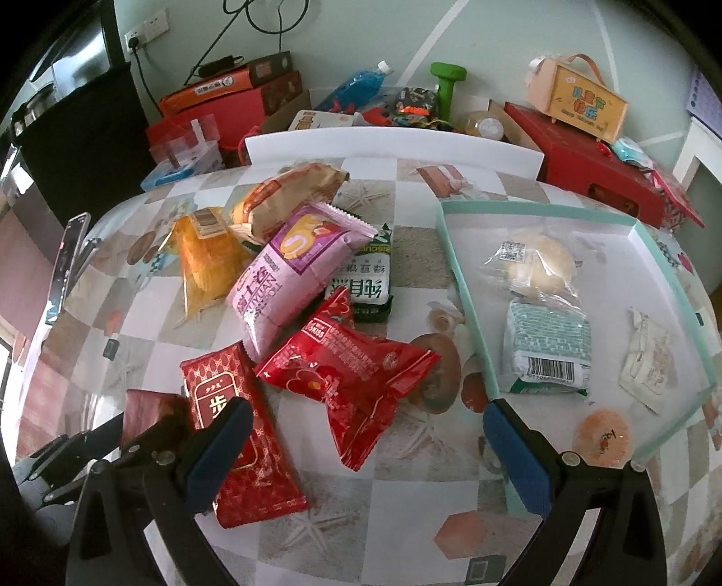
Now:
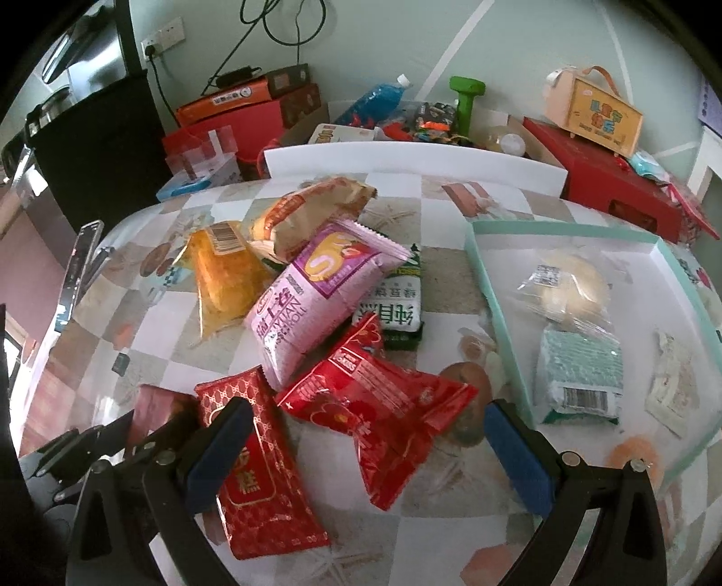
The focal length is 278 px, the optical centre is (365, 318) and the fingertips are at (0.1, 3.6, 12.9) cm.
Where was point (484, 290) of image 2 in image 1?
[452, 266]
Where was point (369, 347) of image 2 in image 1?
[337, 316]
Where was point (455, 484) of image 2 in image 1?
[425, 449]
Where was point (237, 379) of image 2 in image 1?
[220, 353]
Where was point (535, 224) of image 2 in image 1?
[506, 204]
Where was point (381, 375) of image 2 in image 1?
[346, 340]
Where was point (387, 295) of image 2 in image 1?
[358, 271]
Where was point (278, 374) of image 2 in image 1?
[257, 346]
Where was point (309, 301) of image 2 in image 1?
[284, 277]
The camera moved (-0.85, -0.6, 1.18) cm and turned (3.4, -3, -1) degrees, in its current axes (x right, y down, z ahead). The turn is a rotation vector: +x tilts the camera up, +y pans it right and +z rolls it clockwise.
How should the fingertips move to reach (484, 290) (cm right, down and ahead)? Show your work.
Match in image 1: (452, 266)
Lens distortion: too large to triangulate
Estimated depth ≈ 17.8 cm
Right of the camera ≈ 8.1 cm
Down from the camera ≈ -1.9 cm
Offset = (right, down, depth) − fingertips = (8.1, -1.9, 17.8) − (0.1, 3.6, 12.9) = (8.0, -5.5, 4.9) cm
Would the fingertips close on that exact spot? no
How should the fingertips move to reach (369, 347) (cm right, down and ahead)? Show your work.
Match in image 1: (337, 316)
Lens distortion: small
Corrected for the turn = (337, 316) rotated by (-3.4, 3, 1) degrees = (352, 332)
Disparity in x = 352 − 369 = -17 px
Pixels from centre = 352 − 365 = -13 px
Depth = (focal length × move right − pixels from centre × move ahead) ÷ disparity = (278 × (-0.85) − (-13) × 1.18) ÷ (-17) = (-236.3 − (-15.34)) ÷ (-17) = -220.96 ÷ (-17) = 13.0 cm
Right of the camera = (x − centre x) × depth ÷ focal length = (369 − 365) × 13.0 ÷ 278 = 0.2 cm
Down from the camera = (y − centre y) × depth ÷ focal length = (347 − 318) × 13.0 ÷ 278 = 1.4 cm
Offset = (right, down, depth) − fingertips = (0.2, 1.4, 13.0) − (0.1, 3.6, 12.9) = (0.1, -2.2, 0.1) cm
Would the fingertips close on that exact spot? no
